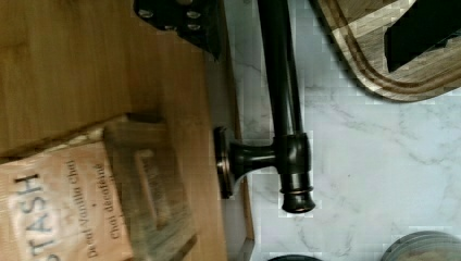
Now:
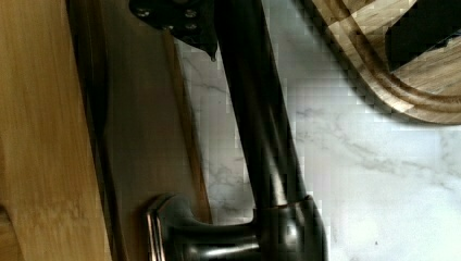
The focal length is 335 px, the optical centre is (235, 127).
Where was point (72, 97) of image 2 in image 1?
[198, 68]
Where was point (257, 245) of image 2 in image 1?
[274, 156]
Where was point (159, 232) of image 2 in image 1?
[225, 144]
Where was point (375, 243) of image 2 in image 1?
[348, 175]
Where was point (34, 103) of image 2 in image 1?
[179, 70]
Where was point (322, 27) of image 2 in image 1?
[328, 31]
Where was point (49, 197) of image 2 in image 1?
[185, 114]
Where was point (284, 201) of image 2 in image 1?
[291, 133]
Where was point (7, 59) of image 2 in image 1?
[166, 47]
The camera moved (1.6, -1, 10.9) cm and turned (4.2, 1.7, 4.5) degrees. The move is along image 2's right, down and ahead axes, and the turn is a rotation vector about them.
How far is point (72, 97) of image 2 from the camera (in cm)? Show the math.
Same point in image 1: (198, 68)
Lens distortion: small
With the camera's turn undone = (198, 68) rotated by (-4.2, -1.7, -4.5) degrees = (185, 96)
Parallax in x = 185 - 72 = 113 px
Pixels from centre = 185 - 235 = -50 px
Depth = (focal length * move right - pixels from centre * move ahead) / parallax = (335 * 1.6 - (-50) * 10.9) / 113 = (536 - (-545)) / 113 = 1081 / 113 = 9.6 cm
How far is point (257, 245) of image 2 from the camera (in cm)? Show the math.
Same point in image 1: (274, 156)
Lens distortion: small
With the camera's turn undone = (274, 156) rotated by (-4.2, -1.7, -4.5) degrees = (267, 178)
Parallax in y = 178 - 245 = -67 px
Pixels from centre = 178 - 127 = 51 px
Depth = (focal length * move down - pixels from centre * move ahead) / parallax = (335 * (-1) - 51 * 10.9) / (-67) = (-335 - 555.9) / (-67) = -890.9 / (-67) = 13.3 cm
